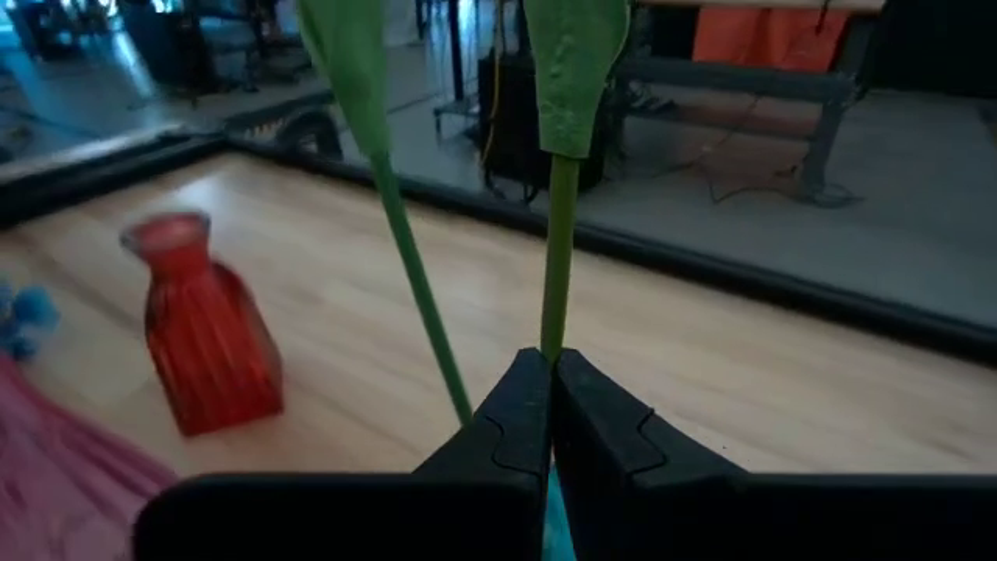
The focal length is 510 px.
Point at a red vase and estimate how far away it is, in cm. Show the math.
Location: (212, 349)
Edge pixels: (168, 214), (237, 423)
Size in pixels = sqrt((237 - 168)**2 + (423 - 214)**2) = 220 px
Actual size ~ 11.2 cm
Depth = focal length * actual size / size in pixels = 510 * 11.2 / 220 = 26.0 cm
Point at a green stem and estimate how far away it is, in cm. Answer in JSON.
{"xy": [563, 164], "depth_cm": 9.3}
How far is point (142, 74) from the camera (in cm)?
410.1
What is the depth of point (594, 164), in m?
2.39
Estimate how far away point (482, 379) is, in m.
0.30
